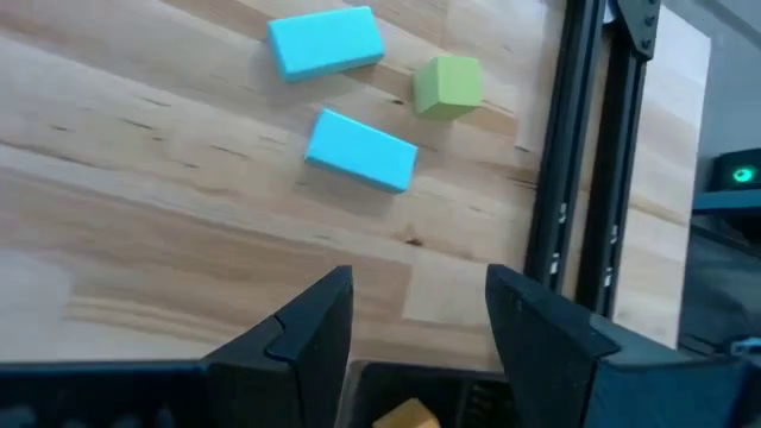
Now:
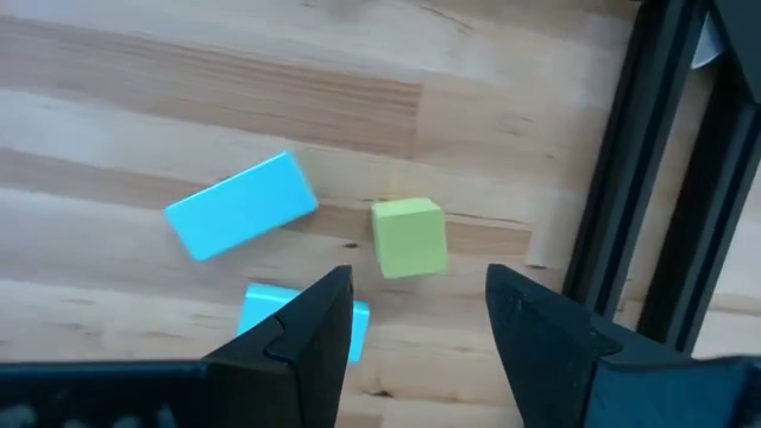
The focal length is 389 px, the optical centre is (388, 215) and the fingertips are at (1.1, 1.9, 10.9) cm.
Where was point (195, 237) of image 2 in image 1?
[292, 48]
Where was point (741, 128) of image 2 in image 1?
[631, 71]
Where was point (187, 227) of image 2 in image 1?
[287, 38]
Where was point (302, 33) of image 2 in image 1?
out of view
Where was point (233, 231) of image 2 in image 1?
[324, 50]
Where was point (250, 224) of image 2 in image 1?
[333, 51]
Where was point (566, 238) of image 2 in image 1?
[540, 131]
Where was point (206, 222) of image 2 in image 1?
[304, 38]
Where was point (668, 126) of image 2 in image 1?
[593, 67]
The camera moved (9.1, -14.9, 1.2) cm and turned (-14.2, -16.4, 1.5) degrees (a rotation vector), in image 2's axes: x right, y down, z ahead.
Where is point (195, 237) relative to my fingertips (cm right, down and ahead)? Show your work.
Match in image 1: (292, 48)
Lens distortion: small
Corrected for the turn = (292, 48) rotated by (14.2, 16.4, -1.5) degrees = (394, -73)
Parallax in y = -73 − 237 = -310 px
Pixels from centre = -73 − 215 = -288 px
Depth = (focal length × move down − pixels from centre × move ahead) / parallax = (389 × (-14.9) − (-288) × 1.2) / (-310) = (-5796.1 − (-345.6)) / (-310) = -5450.5 / (-310) = 17.6 cm
Right of the camera = (x − centre x) × depth / focal length = (195 − 388) × 17.6 / 389 = -8.7 cm
Down from the camera = (y − centre y) × depth / focal length = (237 − 215) × 17.6 / 389 = 1.0 cm
From the fingertips = (right, down, depth) − fingertips = (-8.7, 1.0, 17.6) − (1.1, 1.9, 10.9) = (-9.8, -0.9, 6.7) cm
Between the fingers? no
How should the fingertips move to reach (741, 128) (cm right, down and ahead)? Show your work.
Match in image 1: (631, 71)
Lens distortion: small
Corrected for the turn = (631, 71) rotated by (14.2, 16.4, -1.5) degrees = (887, -135)
Parallax in y = -135 − 128 = -263 px
Pixels from centre = -135 − 215 = -350 px
Depth = (focal length × move down − pixels from centre × move ahead) / parallax = (389 × (-14.9) − (-350) × 1.2) / (-263) = (-5796.1 − (-420)) / (-263) = -5376.1 / (-263) = 20.4 cm
Right of the camera ≈ 18.7 cm
Down from the camera ≈ -4.6 cm
From the fingertips = (right, down, depth) − fingertips = (18.7, -4.6, 20.4) − (1.1, 1.9, 10.9) = (17.6, -6.5, 9.5) cm
Between the fingers? no
